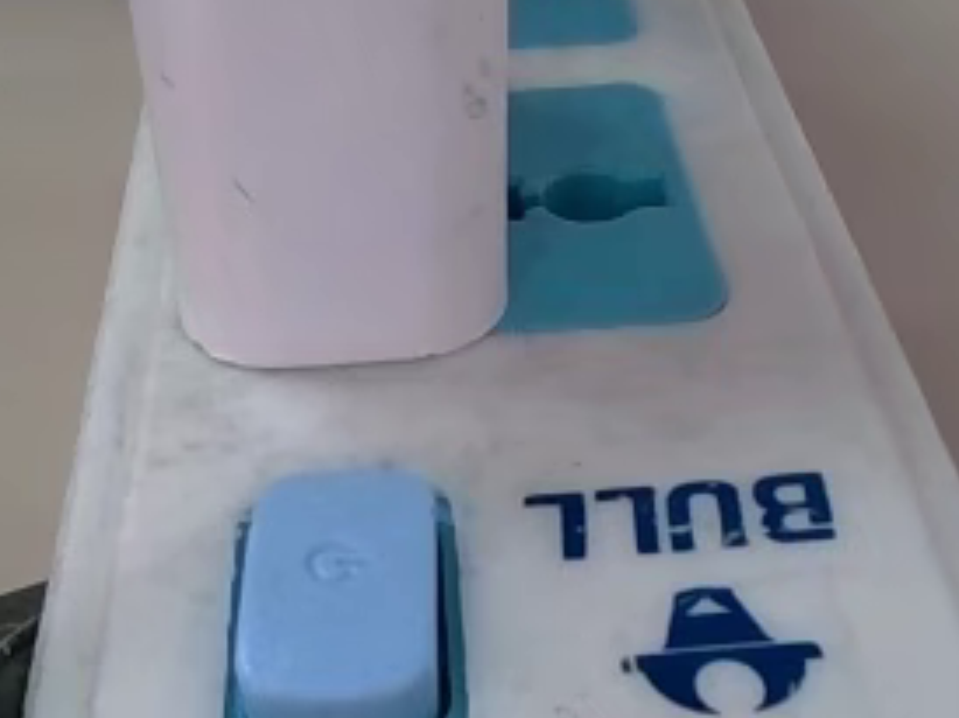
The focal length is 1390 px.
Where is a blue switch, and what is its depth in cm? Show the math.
Location: (337, 639)
Edge pixels: (236, 611), (439, 611)
Span in pixels = 439 − 236 = 203 px
Real span ≈ 1.1 cm
Distance = focal length × real span / span in pixels = 1390 × 1.1 / 203 = 7.5 cm
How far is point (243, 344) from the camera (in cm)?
9.0
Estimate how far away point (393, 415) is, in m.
0.087
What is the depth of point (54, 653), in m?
0.077
